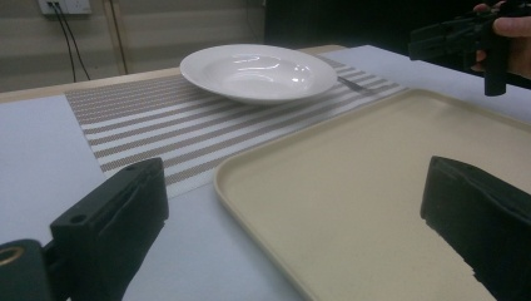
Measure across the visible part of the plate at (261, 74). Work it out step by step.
Real span ≈ 20.2 cm
Opposite edges: (182, 73), (335, 73)
Span in pixels = 335 - 182 = 153 px
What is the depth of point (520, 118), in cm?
38.0
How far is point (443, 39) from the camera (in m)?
0.355
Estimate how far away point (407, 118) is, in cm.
34.8
